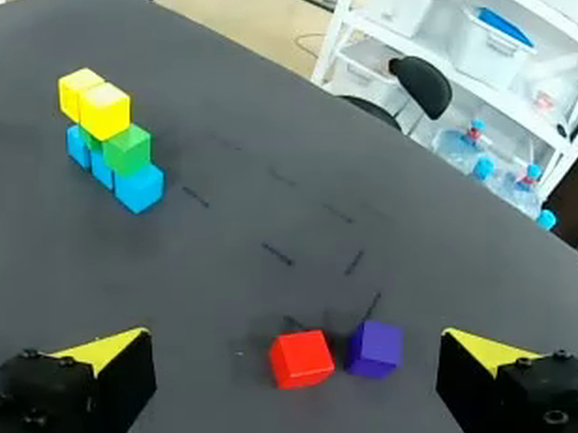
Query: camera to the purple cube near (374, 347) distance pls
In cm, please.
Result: Roughly 25.7 centimeters.
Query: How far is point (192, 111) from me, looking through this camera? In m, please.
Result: Roughly 0.435 meters from the viewpoint.
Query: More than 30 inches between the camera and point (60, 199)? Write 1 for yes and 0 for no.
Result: 0
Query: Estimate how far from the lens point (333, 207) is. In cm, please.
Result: Roughly 38.8 centimeters.
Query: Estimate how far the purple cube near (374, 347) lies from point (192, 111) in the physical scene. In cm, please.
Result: Looks like 32.3 centimeters.
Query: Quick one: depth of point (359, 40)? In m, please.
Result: Estimated at 1.725 meters.
